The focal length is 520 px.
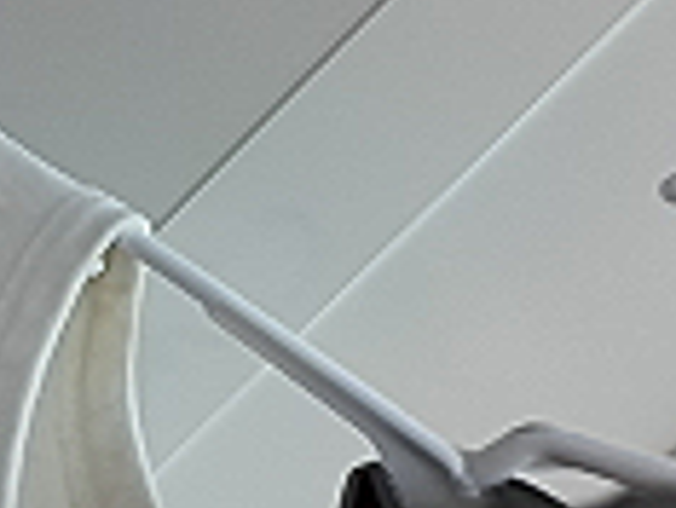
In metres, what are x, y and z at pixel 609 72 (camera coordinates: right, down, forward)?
(0.159, -0.107, 0.308)

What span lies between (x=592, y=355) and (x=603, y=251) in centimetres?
6.3

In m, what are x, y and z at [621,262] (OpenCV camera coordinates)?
(0.168, 0.005, 0.310)

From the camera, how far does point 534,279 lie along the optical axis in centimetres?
31.3

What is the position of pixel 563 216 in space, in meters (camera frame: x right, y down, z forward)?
(0.134, -0.022, 0.310)

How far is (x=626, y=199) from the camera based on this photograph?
30.7 cm

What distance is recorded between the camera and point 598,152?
0.306 m

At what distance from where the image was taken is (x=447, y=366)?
1.049 feet

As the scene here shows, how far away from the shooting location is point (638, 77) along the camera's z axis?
305 mm

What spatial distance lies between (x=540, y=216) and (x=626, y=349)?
9.7 centimetres

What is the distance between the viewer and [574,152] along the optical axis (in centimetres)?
30.6

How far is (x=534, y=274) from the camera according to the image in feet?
1.027

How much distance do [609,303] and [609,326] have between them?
1.4 centimetres

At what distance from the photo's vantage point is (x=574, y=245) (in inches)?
12.21

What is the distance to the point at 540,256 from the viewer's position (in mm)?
312
